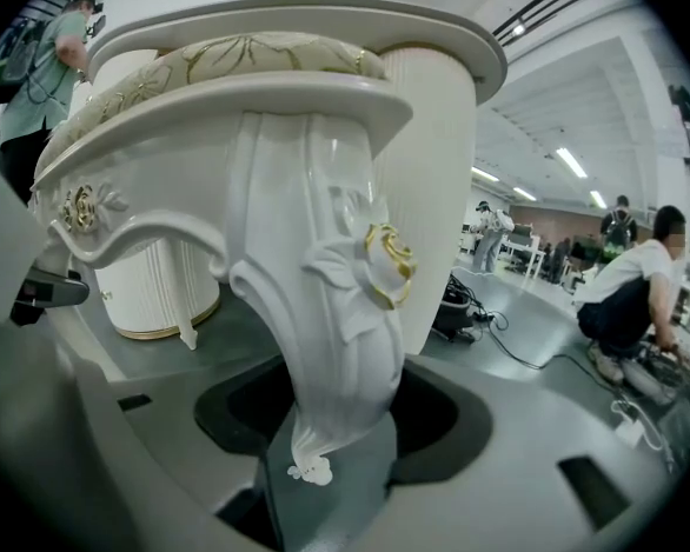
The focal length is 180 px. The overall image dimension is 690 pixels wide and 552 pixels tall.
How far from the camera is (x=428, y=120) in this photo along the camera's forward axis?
16.2 cm

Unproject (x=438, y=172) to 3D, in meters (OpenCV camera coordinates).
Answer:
(0.123, -0.133, 0.195)

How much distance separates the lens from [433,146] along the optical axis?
178mm

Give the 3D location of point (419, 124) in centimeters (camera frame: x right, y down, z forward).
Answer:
(9.2, -18.3, 16.5)

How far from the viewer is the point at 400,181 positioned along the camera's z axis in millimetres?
201

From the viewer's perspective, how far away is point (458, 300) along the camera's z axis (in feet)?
1.74

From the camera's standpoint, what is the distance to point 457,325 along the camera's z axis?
0.50m

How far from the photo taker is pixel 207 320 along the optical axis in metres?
0.38

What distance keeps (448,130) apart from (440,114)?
0.02 metres

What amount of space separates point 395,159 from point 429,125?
2.54 inches

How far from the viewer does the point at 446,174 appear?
19.7 centimetres

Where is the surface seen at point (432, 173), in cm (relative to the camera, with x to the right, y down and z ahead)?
(11.4, -13.1, 19.6)

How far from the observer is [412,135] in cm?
17.3

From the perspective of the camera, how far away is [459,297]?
532 millimetres
